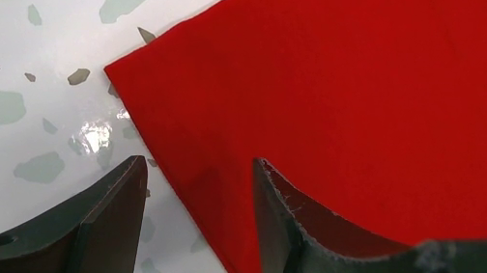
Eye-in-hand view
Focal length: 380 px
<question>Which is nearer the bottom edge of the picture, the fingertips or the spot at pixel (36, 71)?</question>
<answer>The fingertips.</answer>
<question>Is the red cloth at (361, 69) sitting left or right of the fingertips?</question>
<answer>Right.</answer>
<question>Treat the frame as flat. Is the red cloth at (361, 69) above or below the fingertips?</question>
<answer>Above.</answer>
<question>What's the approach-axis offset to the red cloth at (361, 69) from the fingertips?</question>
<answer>5.5 cm.</answer>
